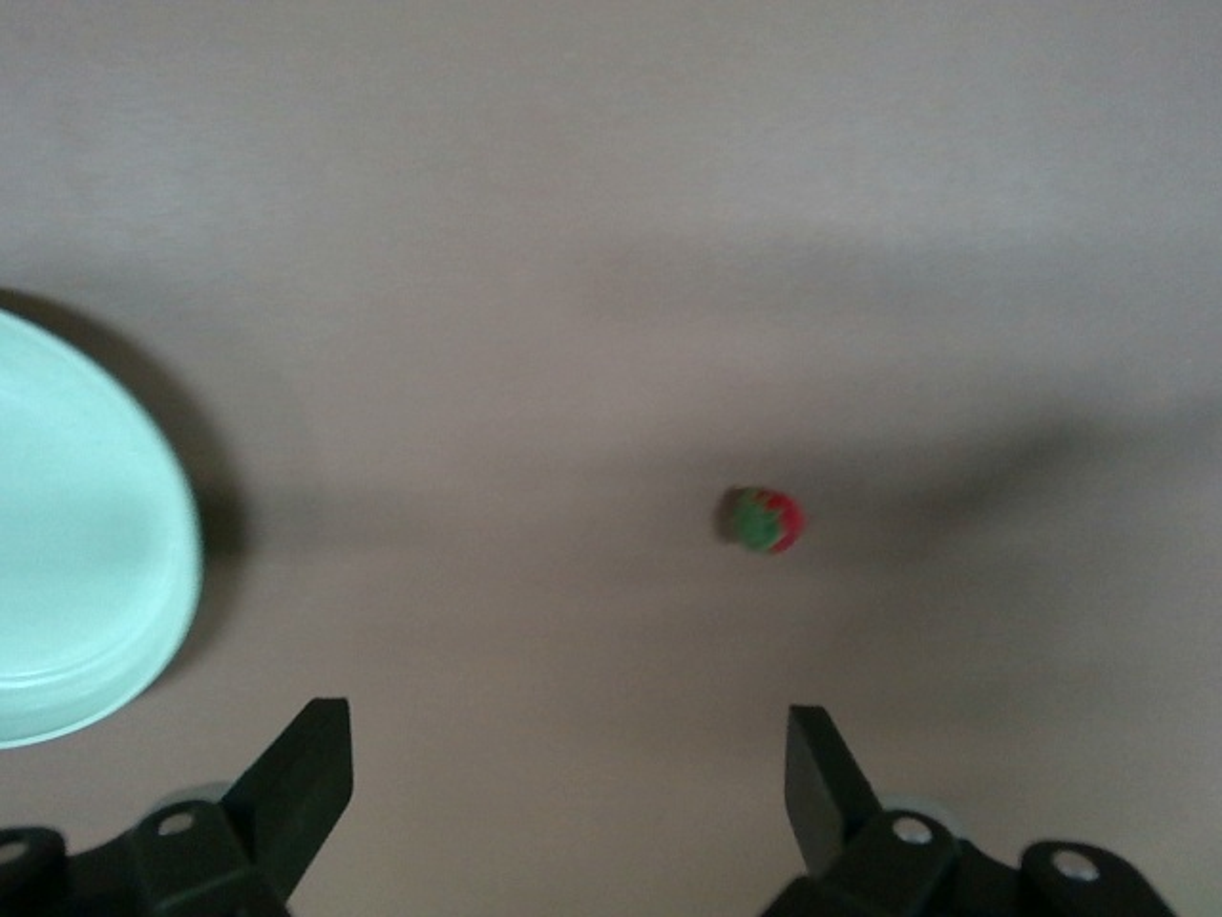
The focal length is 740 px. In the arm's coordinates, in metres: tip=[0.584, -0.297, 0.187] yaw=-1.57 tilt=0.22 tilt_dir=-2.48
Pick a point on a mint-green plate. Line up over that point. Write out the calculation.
Mint-green plate: pixel (100, 530)
Spot straight below the gripper: (537, 495)
Error right in the picture ≈ -0.190 m
Error up in the picture ≈ -0.002 m
Picture right, in the arm's axes = (cos(yaw), sin(yaw)) = (cos(-1.57), sin(-1.57)) = (0.001, -1.000)
Picture up, in the arm's axes = (-sin(yaw), cos(yaw)) = (1.000, 0.001)
Move = error right × picture right + error up × picture up = -0.190 × (0.001, -1.000) + (-0.002) × (1.000, 0.001) = (-0.002, 0.190) m
Target = tip + move = (0.584, -0.297) + (-0.002, 0.190) = (0.582, -0.107) m
Length of the move = √((-0.002)² + 0.190²) = 0.190 m
Lined up before the move (within 0.02 m)? 0.190 ≥ 0.02, so no
